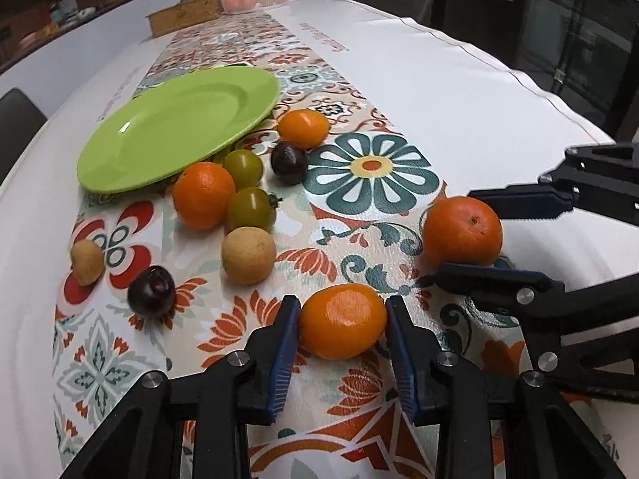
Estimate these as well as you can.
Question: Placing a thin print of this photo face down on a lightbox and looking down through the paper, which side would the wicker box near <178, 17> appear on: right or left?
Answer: Right

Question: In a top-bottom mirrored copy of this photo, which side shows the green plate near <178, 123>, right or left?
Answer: Left

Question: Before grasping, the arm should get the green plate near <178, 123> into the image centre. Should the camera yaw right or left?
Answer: Left

